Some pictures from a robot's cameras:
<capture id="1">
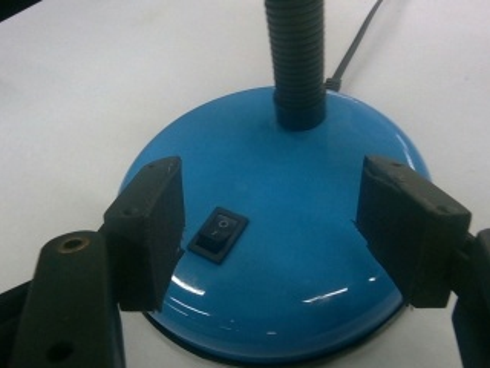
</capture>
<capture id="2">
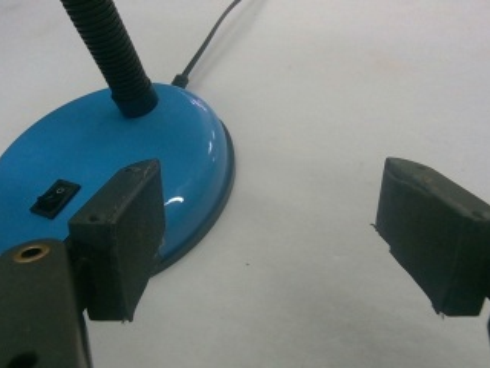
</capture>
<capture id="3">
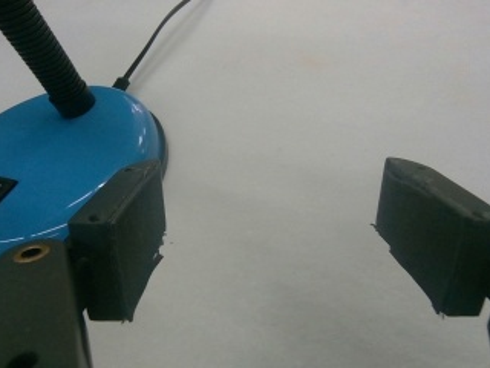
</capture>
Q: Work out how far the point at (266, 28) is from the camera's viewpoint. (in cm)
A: Close to 30.4 centimeters.
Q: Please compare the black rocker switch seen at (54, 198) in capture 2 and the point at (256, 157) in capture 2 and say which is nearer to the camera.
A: The black rocker switch seen at (54, 198) in capture 2, I think.
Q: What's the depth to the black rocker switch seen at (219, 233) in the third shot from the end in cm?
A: The depth is 12.4 centimeters.
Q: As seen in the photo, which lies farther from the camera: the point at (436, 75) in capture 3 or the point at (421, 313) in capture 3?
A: The point at (436, 75) in capture 3 lies farther out.
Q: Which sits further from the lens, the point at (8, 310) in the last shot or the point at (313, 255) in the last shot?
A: The point at (313, 255) in the last shot is farther.
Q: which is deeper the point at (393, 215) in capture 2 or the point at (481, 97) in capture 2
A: The point at (481, 97) in capture 2, it's more distant.
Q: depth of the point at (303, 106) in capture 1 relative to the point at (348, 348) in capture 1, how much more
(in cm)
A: 3.1 centimeters, approximately.
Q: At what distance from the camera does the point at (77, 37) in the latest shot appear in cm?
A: That's 35.0 centimeters.
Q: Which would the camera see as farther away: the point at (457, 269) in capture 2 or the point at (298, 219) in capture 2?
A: Probably the point at (298, 219) in capture 2.
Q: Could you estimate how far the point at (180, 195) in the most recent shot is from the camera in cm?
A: Close to 19.3 centimeters.
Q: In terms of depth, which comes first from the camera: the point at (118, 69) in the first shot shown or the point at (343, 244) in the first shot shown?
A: The point at (343, 244) in the first shot shown is closer to the camera.
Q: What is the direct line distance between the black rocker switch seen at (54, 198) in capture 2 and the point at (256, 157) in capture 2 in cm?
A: It comes to 10.9 centimeters.
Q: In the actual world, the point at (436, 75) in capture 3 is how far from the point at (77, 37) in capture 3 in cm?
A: Roughly 34.2 centimeters in a straight line.
